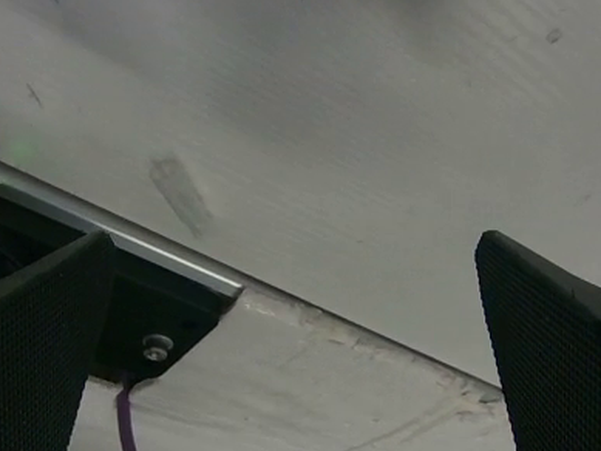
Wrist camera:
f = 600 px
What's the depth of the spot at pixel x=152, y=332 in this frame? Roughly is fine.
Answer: 26 centimeters
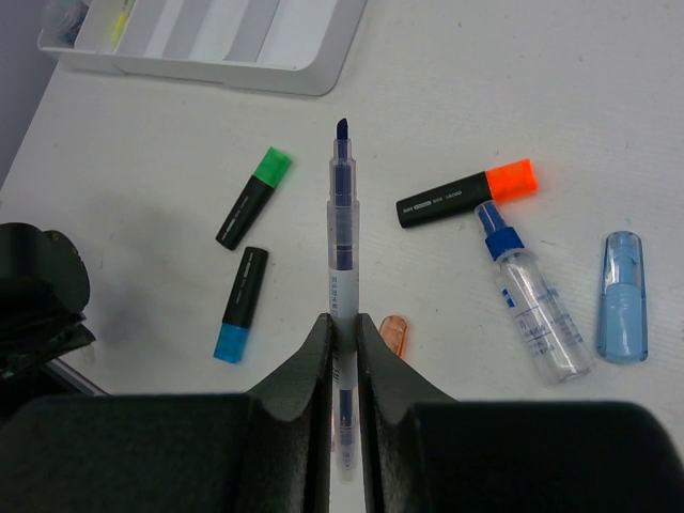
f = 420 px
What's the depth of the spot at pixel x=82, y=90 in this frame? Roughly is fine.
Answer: 57 centimeters
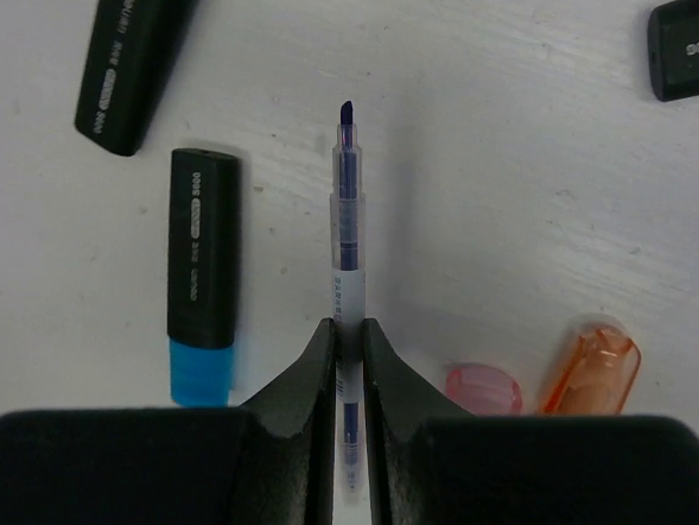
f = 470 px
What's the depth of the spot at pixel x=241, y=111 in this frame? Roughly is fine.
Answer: 16 centimeters
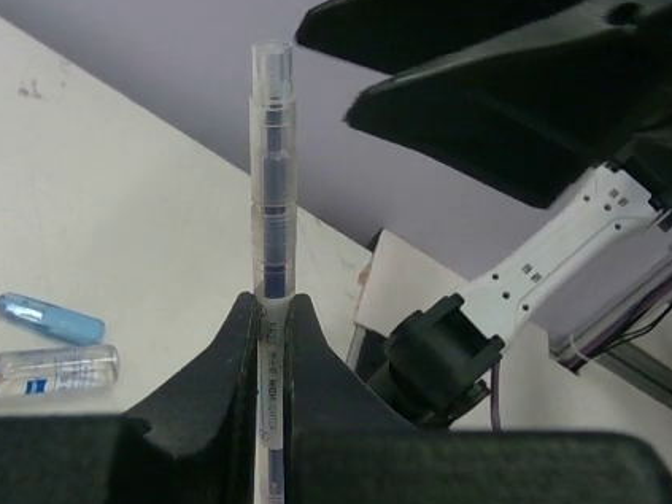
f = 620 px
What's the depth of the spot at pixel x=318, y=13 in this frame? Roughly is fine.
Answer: 20 centimeters
